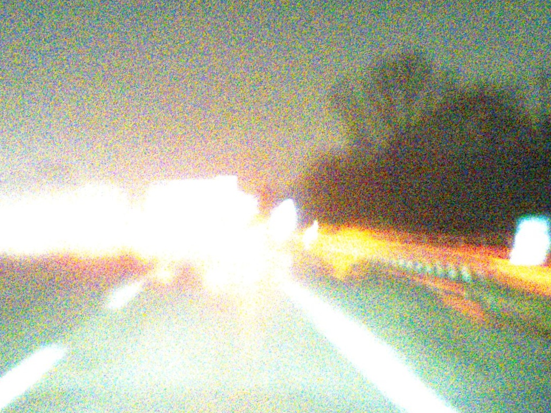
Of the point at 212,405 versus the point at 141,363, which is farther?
the point at 141,363

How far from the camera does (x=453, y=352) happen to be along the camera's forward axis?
10689mm

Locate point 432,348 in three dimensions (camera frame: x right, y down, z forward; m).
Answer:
(1.97, 1.71, 10.88)

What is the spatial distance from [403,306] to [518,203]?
339 cm

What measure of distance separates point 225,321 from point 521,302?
5.86 metres

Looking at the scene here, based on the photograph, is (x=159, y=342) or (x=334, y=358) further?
(x=159, y=342)

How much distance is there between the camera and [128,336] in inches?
462

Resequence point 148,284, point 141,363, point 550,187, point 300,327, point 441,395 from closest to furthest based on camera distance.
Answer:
1. point 441,395
2. point 141,363
3. point 300,327
4. point 550,187
5. point 148,284

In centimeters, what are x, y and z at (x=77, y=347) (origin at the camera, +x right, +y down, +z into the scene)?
(-245, 167, 1054)

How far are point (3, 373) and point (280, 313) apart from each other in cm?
664

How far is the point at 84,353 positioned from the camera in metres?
10.1

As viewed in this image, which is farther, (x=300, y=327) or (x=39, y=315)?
(x=39, y=315)

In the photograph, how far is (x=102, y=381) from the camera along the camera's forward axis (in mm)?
8402

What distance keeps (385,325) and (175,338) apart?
3.87 metres

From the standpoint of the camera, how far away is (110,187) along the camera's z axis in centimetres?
5513

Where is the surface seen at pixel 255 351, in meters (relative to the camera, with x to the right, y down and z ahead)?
(-0.25, 1.70, 10.52)

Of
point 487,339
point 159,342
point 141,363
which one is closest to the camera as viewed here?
point 141,363

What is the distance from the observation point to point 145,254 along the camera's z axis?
5100cm

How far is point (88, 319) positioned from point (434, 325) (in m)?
5.64

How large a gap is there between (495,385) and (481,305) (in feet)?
30.4

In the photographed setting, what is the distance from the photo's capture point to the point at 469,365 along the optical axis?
384 inches

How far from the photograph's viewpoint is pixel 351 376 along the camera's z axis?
8994mm

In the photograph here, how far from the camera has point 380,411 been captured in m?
7.28
